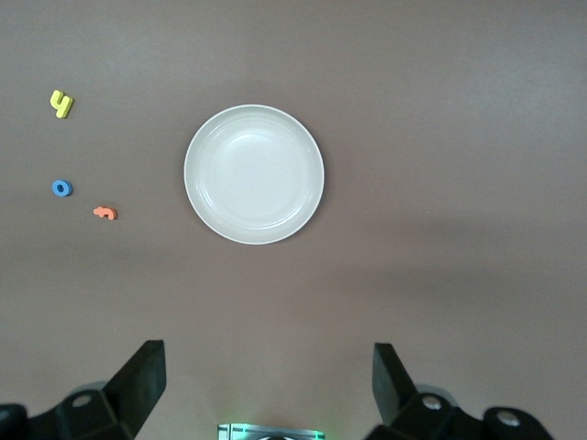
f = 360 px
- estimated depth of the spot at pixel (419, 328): 58.3 centimetres
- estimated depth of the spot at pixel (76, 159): 52.8 centimetres
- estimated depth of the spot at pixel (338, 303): 57.6 centimetres
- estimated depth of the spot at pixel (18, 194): 54.4 centimetres
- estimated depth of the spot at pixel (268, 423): 64.3 centimetres
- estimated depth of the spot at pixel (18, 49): 49.0 centimetres
